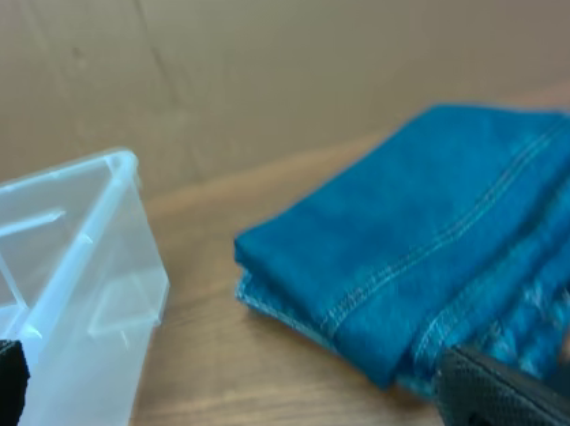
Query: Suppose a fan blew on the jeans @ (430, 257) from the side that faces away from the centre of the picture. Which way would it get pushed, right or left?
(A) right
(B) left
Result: (B) left
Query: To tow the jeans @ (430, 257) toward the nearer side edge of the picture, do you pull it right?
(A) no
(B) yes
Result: (B) yes
